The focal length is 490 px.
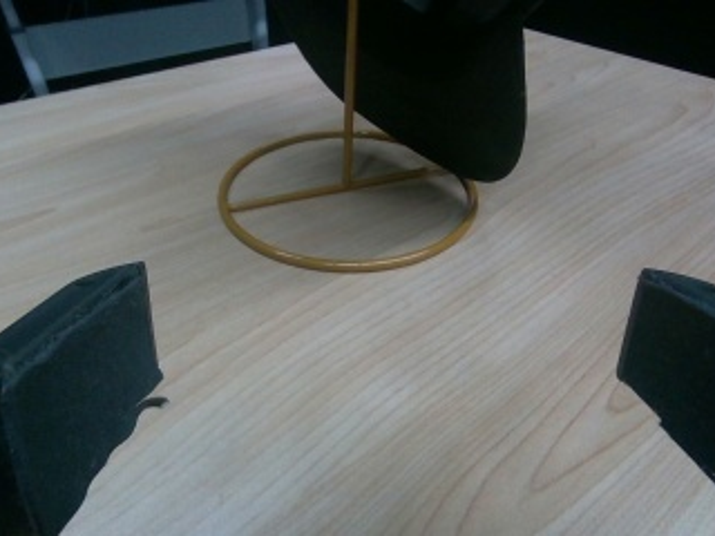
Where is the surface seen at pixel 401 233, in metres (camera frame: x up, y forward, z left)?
(0.019, 0.274, -0.024)

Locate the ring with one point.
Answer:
(349, 202)

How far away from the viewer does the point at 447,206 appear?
0.296 m

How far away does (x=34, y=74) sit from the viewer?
4.516 ft

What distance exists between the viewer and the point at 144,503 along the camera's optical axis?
157 mm

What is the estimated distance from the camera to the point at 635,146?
0.366 m

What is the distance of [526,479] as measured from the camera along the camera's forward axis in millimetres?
168

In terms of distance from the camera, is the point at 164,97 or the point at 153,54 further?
the point at 153,54

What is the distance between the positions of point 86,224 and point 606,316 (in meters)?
0.282

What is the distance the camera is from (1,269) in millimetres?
244

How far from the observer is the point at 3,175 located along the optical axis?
0.316 m

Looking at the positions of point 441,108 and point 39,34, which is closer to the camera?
point 441,108

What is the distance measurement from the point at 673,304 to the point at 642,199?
0.265m

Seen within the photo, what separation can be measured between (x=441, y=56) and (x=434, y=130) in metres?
0.046

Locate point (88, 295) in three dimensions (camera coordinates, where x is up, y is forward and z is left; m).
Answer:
(-0.004, 0.075, 0.042)

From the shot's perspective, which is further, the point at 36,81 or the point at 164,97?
the point at 36,81

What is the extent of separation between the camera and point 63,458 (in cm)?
6.3

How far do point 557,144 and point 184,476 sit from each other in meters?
0.333
